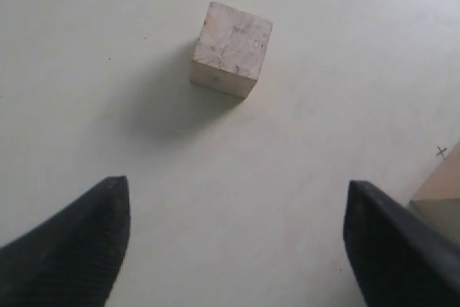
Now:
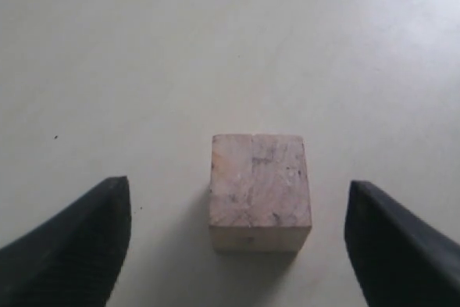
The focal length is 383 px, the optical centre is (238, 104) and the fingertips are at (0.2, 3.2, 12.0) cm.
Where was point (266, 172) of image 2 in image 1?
[240, 38]
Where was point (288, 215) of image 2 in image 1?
[245, 70]
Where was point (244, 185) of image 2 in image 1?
[223, 42]
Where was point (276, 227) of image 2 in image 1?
[235, 74]
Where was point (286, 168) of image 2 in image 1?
[254, 40]
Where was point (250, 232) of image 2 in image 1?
[217, 72]
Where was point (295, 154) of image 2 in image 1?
[263, 33]
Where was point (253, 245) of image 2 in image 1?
[217, 84]
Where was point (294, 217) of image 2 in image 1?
[249, 72]
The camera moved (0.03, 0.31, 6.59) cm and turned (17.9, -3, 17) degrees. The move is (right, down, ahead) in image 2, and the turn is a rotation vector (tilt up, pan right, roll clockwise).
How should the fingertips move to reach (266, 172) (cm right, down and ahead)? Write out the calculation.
Match in image 1: (240, 38)
Lens distortion: small, but the point shifts too little to triangulate reliably
Depth by eye ≈ 15.4 cm
Right of the camera = (x - centre x) · depth / focal length = (266 - 238) · 15.4 / 383 = 1.1 cm
Down from the camera = (y - centre y) · depth / focal length = (172 - 104) · 15.4 / 383 = 2.7 cm
From the fingertips = (right, down, depth) - fingertips = (1.1, 2.7, 15.4) - (0.2, 3.2, 12.0) = (0.9, -0.5, 3.4) cm
Between the fingers? no
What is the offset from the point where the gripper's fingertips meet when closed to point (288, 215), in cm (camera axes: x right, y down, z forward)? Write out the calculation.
Match in image 1: (245, 70)
Lens distortion: small
Without the rotation = (245, 70) rotated by (-17.9, 3, -17) degrees = (273, 186)
Disparity in y = 186 - 215 = -29 px
Pixels from centre = 186 - 104 = 82 px
Depth = (focal length · move down - pixels from centre · move ahead) / disparity = (383 · 0.31 - 82 · 6.59) / (-29) = (118.73 - 540.38) / (-29) = -421.65 / (-29) = 14.5 cm
Right of the camera = (x - centre x) · depth / focal length = (288 - 238) · 14.5 / 383 = 1.9 cm
Down from the camera = (y - centre y) · depth / focal length = (215 - 104) · 14.5 / 383 = 4.2 cm
From the fingertips = (right, down, depth) - fingertips = (1.9, 4.2, 14.5) - (0.2, 3.2, 12.0) = (1.7, 1.0, 2.5) cm
Between the fingers? no
